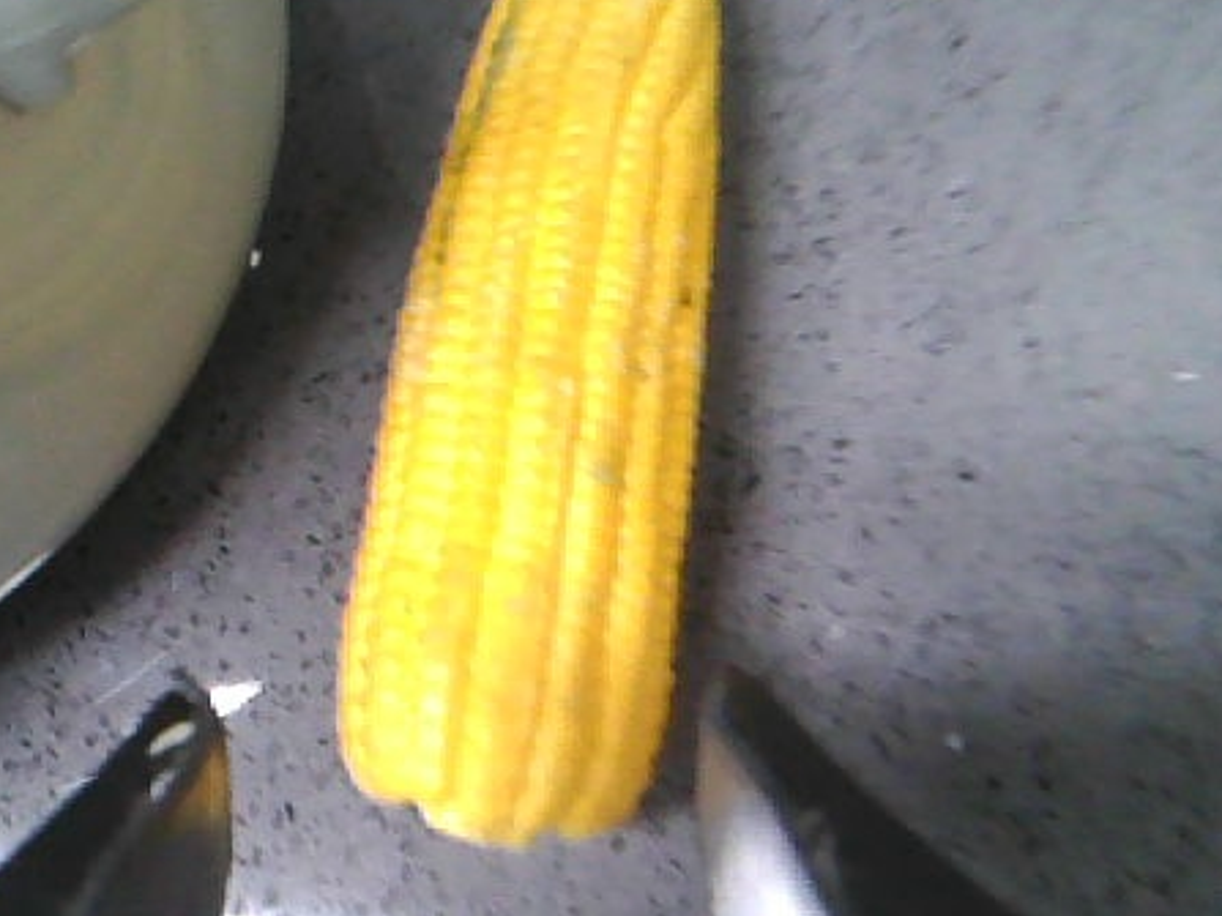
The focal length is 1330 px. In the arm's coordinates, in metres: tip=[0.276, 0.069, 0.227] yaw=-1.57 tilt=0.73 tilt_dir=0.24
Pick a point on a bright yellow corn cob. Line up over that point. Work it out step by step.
Bright yellow corn cob: pixel (507, 665)
Going straight down, the gripper lands at: (579, 814)
Error right in the picture ~ -0.007 m
Error up in the picture ~ 0.020 m
Picture right, in the arm's axes = (cos(yaw), sin(yaw)) = (cos(-1.57), sin(-1.57)) = (0.001, -1.000)
Picture up, in the arm's axes = (-sin(yaw), cos(yaw)) = (1.000, 0.001)
Move = error right * picture right + error up * picture up = -0.007 * (0.001, -1.000) + 0.020 * (1.000, 0.001) = (0.020, 0.007) m
Goal = tip + move = (0.276, 0.069) + (0.020, 0.007) = (0.296, 0.076) m
Length of the move = sqrt(0.020**2 + 0.007**2) = 0.021 m
Lined up already (within 0.02 m)? 0.021 >= 0.02, so no
